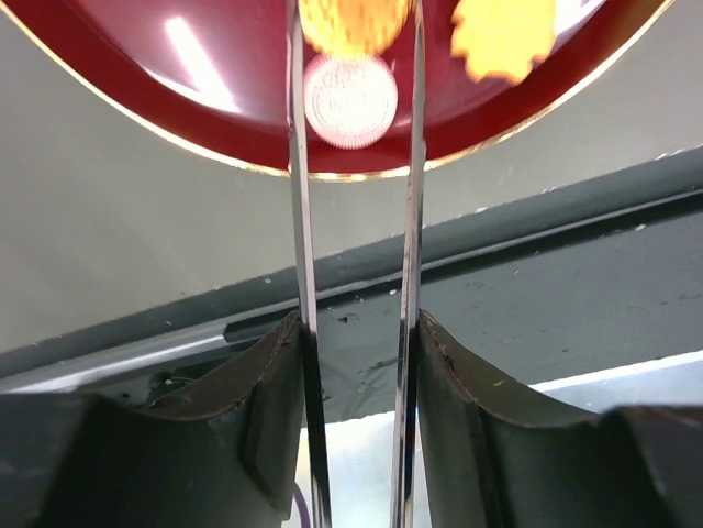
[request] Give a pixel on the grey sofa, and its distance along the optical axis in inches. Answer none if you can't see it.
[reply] none
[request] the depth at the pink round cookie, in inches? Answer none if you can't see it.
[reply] 7.9 in
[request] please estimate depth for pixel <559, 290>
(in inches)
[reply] 10.8 in
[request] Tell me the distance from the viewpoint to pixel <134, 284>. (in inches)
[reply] 11.2 in
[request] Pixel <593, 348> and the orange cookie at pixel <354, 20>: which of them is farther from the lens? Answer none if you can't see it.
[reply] pixel <593, 348>
